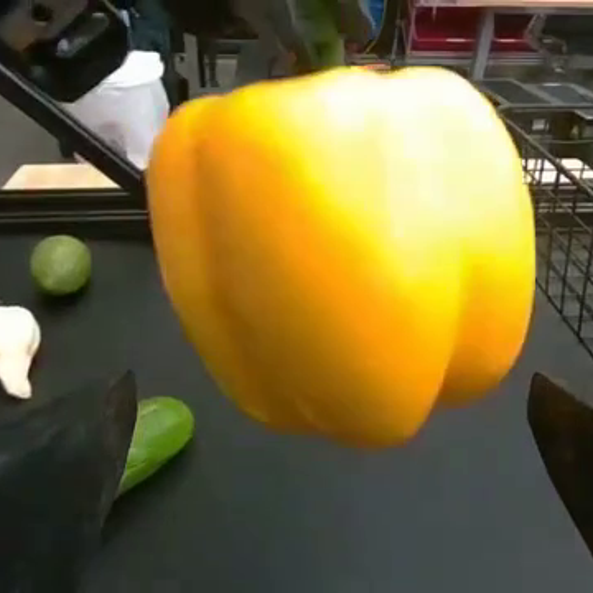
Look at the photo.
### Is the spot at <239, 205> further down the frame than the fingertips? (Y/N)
N.

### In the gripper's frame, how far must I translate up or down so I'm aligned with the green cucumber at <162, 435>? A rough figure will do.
The gripper should go 0.12 m down.

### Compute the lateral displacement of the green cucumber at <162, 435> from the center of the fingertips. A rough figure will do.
About 0.08 m left, I think.

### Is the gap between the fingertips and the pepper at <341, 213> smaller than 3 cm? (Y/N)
N

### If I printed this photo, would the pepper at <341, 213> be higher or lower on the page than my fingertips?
The pepper at <341, 213> is higher in the photo.

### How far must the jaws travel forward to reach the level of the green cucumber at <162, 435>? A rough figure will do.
0.16 m in the pointing direction.

